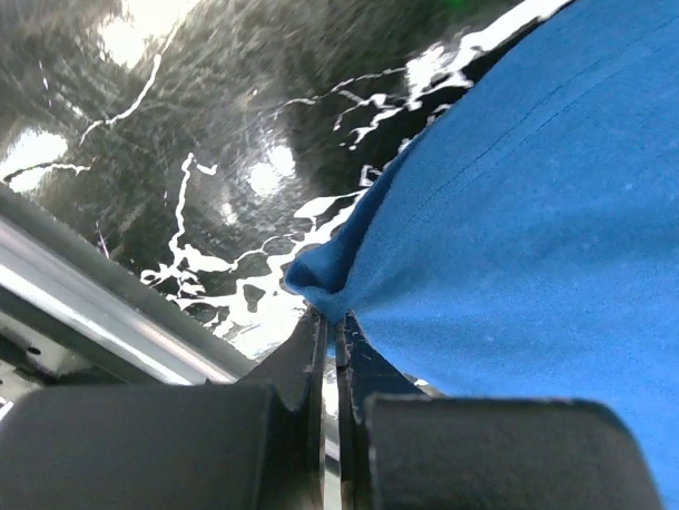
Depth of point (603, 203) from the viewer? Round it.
The camera's distance to point (603, 203) comes out to 6 inches.
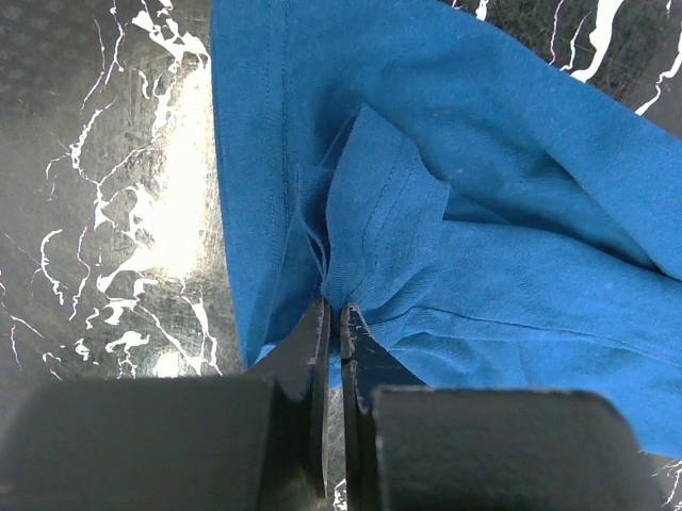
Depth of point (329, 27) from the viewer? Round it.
The camera's distance to point (329, 27) comes out to 6 inches.
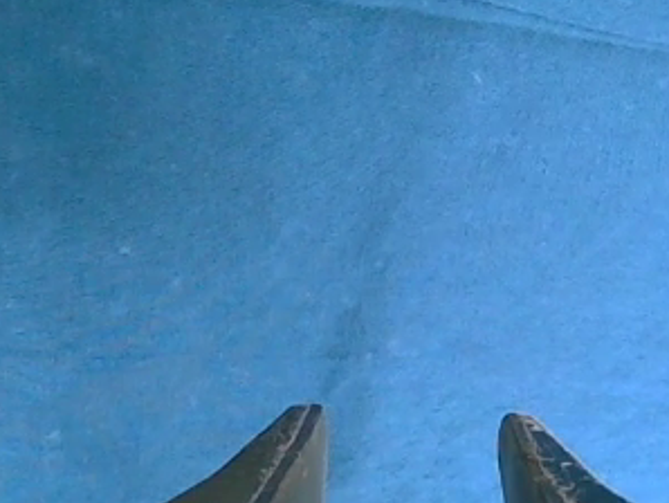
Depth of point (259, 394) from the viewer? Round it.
The camera's distance to point (259, 394) comes out to 9 inches.
